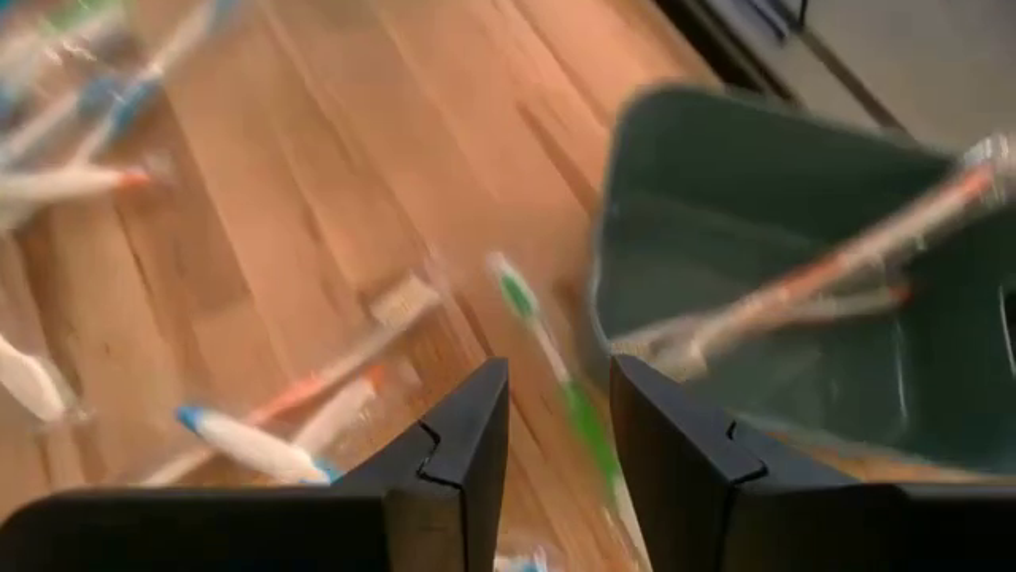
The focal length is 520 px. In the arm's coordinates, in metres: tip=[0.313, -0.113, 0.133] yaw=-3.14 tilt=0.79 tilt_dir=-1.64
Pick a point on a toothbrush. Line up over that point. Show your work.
Toothbrush: at (256, 447)
Where the gripper would land: (519, 454)
Gap right in the picture ≈ -0.110 m
Gap up in the picture ≈ -0.002 m
Picture right, in the arm's axes = (cos(yaw), sin(yaw)) = (cos(-3.14), sin(-3.14)) = (-1.000, -0.002)
Picture up, in the arm's axes = (-sin(yaw), cos(yaw)) = (0.002, -1.000)
Move = gap right · picture right + gap up · picture up = -0.110 · (-1.000, -0.002) + (-0.002) · (0.002, -1.000) = (0.110, 0.002) m
Goal = tip + move = (0.313, -0.113) + (0.110, 0.002) = (0.423, -0.111) m
Length of the move = √(0.110² + 0.002²) = 0.110 m
Lined up before the move (within 0.02 m)? 0.110 ≥ 0.02, so no
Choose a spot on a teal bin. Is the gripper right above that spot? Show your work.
Teal bin: at (746, 183)
Where the gripper would land: (519, 454)
Gap right in the picture ≈ 0.117 m
Gap up in the picture ≈ 0.134 m
Picture right, in the arm's axes = (cos(yaw), sin(yaw)) = (cos(-3.14), sin(-3.14)) = (-1.000, -0.002)
Picture up, in the arm's axes = (-sin(yaw), cos(yaw)) = (0.002, -1.000)
Move = gap right · picture right + gap up · picture up = 0.117 · (-1.000, -0.002) + 0.134 · (0.002, -1.000) = (-0.117, -0.134) m
Goal = tip + move = (0.313, -0.113) + (-0.117, -0.134) = (0.196, -0.247) m
Length of the move = √((-0.117)² + (-0.134)²) = 0.178 m
Lined up (within 0.02 m)? 0.178 ≥ 0.02, so no
